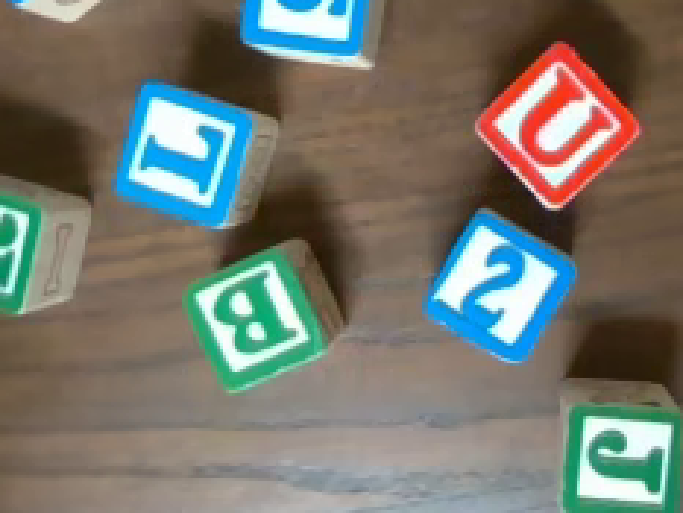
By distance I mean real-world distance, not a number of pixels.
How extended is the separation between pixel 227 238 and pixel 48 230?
48 millimetres

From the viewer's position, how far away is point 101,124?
28.4 cm

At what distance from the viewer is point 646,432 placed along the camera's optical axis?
0.771 feet

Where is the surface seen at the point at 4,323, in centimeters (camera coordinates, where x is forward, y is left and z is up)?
(29.5, 9.9, -2.1)

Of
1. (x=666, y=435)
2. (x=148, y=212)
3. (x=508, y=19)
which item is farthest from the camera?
(x=148, y=212)

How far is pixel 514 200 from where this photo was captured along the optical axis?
266 mm

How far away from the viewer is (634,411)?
235 mm

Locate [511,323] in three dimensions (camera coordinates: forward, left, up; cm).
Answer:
(23.9, -4.4, -1.7)

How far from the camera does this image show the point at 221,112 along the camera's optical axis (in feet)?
0.809

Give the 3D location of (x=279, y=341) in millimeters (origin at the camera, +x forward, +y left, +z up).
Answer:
(249, 15, -22)

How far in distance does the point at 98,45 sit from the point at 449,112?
10.1 centimetres

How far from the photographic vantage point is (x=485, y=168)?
267 millimetres

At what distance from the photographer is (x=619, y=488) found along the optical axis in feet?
0.779

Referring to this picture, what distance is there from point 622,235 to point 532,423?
6.0 cm

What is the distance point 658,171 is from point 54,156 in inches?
6.77

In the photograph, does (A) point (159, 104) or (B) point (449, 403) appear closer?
(A) point (159, 104)

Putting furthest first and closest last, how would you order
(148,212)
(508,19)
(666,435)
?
(148,212) > (508,19) > (666,435)

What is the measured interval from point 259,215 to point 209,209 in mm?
31

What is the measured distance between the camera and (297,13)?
0.791 feet

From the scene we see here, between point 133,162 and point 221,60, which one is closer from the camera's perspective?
point 133,162

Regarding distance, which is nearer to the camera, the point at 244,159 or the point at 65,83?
the point at 244,159

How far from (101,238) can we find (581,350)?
0.143 meters

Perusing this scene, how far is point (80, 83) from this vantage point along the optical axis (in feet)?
0.933
